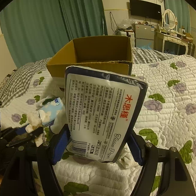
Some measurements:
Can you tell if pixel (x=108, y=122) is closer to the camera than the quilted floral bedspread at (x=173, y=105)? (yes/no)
Yes.
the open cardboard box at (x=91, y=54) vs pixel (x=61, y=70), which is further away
The open cardboard box at (x=91, y=54).
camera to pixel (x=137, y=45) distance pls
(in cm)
138.9 cm.
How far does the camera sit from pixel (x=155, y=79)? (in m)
0.248 m.
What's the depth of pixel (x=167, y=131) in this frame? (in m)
0.143 m.
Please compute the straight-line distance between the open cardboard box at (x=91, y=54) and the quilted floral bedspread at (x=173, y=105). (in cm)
32.6 cm.
